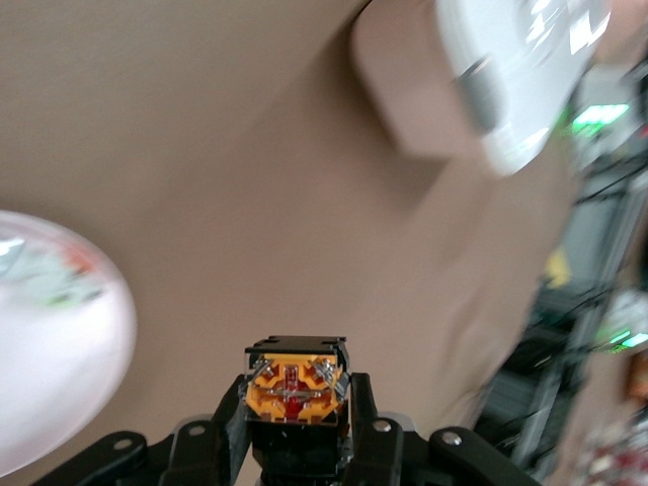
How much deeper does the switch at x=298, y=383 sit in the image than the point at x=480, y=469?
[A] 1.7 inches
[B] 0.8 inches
A
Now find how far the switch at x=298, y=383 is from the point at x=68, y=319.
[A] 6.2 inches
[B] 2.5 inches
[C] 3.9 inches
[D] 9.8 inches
D
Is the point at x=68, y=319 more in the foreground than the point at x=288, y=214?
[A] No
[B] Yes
B
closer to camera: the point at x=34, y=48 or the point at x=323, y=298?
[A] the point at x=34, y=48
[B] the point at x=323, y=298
A
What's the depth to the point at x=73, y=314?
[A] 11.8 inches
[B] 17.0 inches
A
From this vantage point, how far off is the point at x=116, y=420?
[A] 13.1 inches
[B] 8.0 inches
A
